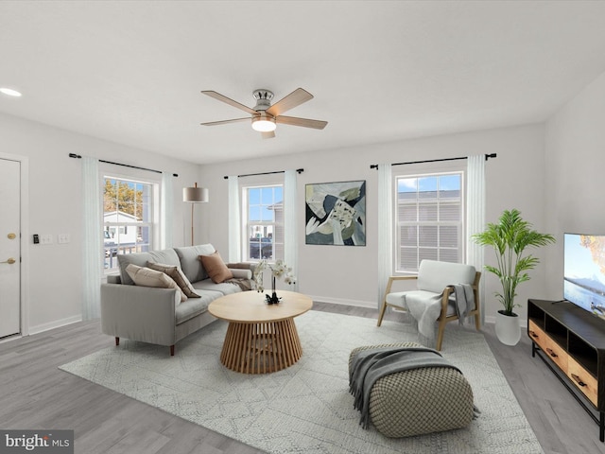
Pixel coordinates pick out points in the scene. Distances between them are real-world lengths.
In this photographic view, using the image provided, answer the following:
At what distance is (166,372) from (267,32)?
281 centimetres

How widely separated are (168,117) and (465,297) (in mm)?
3955

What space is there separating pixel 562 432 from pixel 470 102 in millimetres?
2843

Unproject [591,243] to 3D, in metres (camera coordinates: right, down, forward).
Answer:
(2.32, 0.13, 2.31)

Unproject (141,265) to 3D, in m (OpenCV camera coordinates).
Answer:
(-1.88, 0.45, 3.35)

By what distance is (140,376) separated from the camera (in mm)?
2463

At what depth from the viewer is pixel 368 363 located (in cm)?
203

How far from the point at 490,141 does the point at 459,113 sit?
2.96 feet

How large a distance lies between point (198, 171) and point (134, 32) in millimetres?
4189

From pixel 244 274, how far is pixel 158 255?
1.19 metres

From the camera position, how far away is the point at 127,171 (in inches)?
180

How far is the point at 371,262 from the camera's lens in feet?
14.8

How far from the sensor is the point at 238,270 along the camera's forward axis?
4.38m

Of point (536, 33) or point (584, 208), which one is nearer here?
point (536, 33)

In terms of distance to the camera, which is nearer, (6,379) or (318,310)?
(6,379)

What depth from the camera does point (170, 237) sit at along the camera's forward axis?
17.1ft

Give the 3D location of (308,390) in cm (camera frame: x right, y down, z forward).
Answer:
(5, 128, 227)

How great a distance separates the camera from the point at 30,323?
11.3 feet

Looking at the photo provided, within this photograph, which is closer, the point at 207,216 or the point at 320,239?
the point at 320,239

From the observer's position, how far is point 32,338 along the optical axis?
10.9ft

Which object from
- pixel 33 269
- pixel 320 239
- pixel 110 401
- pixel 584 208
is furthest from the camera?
pixel 320 239

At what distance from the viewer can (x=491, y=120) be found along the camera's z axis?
11.5 feet

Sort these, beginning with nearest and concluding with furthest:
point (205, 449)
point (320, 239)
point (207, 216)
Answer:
point (205, 449) < point (320, 239) < point (207, 216)
